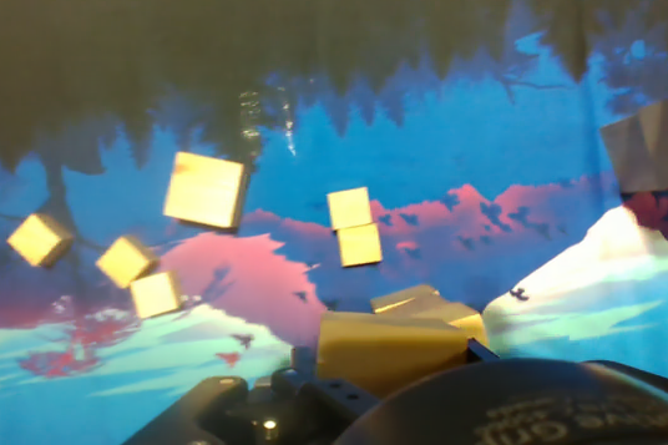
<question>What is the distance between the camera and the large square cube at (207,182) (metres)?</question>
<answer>0.423 metres</answer>
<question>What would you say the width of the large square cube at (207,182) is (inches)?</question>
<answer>2.2 inches</answer>
